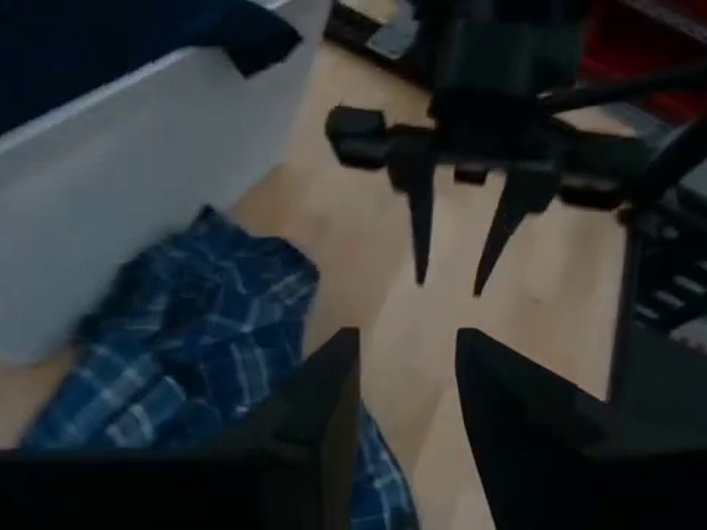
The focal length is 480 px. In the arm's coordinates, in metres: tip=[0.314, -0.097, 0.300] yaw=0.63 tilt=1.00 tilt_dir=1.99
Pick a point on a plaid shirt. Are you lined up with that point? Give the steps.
Plaid shirt: at (189, 339)
Going straight down, the gripper lands at: (250, 524)
Error right in the image: about -0.068 m
Error up in the image: about 0.112 m
Image right, in the arm's axes = (cos(yaw), sin(yaw)) = (cos(0.63), sin(0.63)) = (0.808, 0.589)
Image up, in the arm's axes = (-sin(yaw), cos(yaw)) = (-0.589, 0.808)
Move = error right * image right + error up * image up = -0.068 * (0.808, 0.589) + 0.112 * (-0.589, 0.808) = (-0.121, 0.050) m
Target = tip + move = (0.314, -0.097) + (-0.121, 0.050) = (0.193, -0.047) m
Distance to move = sqrt((-0.121)^2 + 0.050^2) = 0.131 m
Lined up (within 0.02 m)? 0.131 >= 0.02, so no
